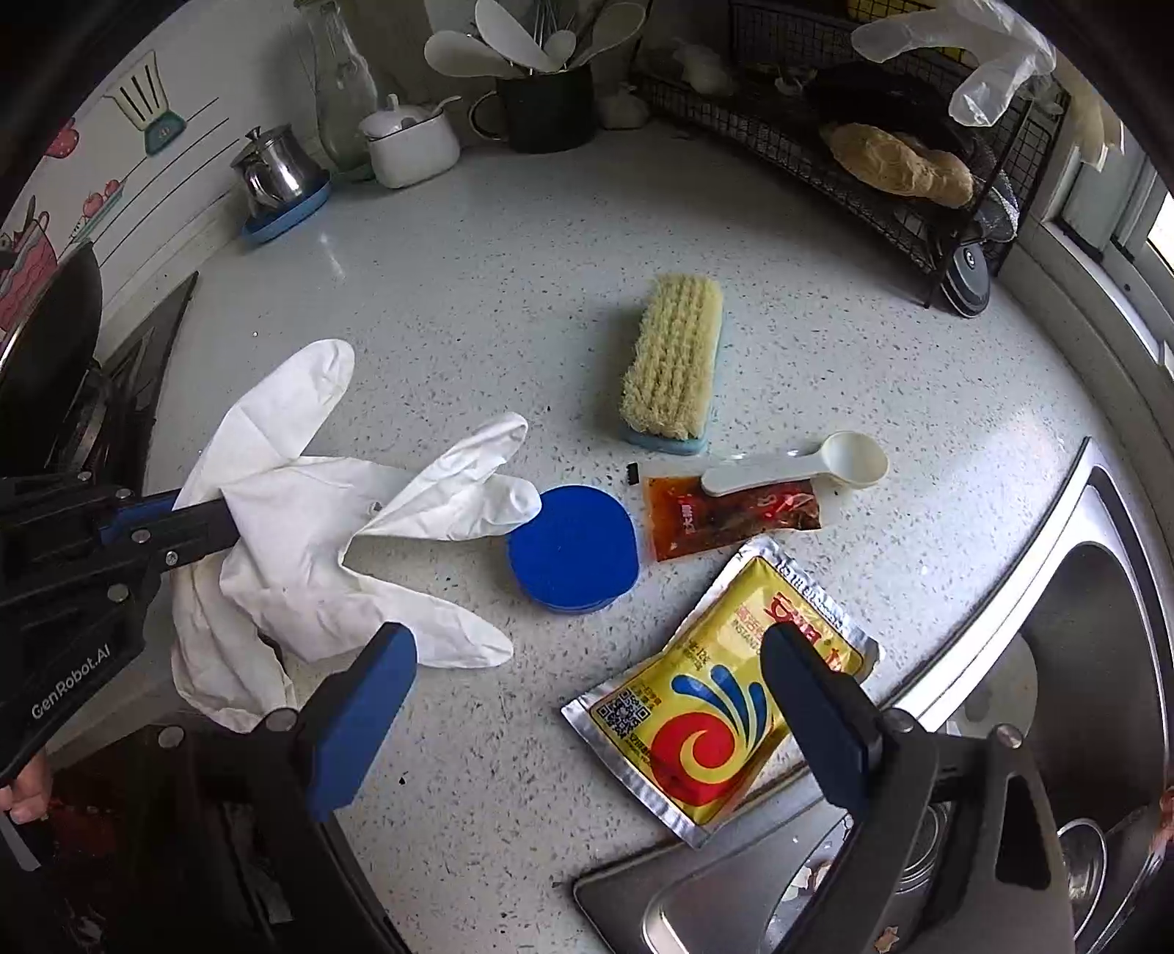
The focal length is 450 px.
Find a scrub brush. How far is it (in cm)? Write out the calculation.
Position in the image: (672, 360)
Opposite edges: (633, 356), (715, 367)
Apparent size = √((715 - 633)² + (367 - 356)²) = 83 px
Real size ≈ 3.4 cm
Distance from the camera = focal length × real size / apparent size = 450 × 3.4 / 83 = 18.4 cm
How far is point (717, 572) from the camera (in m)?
0.16
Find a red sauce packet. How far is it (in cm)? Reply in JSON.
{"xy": [727, 514], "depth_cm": 16.3}
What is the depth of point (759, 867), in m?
0.12
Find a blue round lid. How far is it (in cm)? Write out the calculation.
Position in the image: (573, 547)
Opposite edges: (507, 558), (638, 541)
Apparent size = √((638 - 507)² + (558 - 541)²) = 132 px
Real size ≈ 4.5 cm
Distance from the camera = focal length × real size / apparent size = 450 × 4.5 / 132 = 15.3 cm
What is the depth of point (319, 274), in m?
0.28
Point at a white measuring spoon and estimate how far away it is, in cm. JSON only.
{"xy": [793, 463], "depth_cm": 16.8}
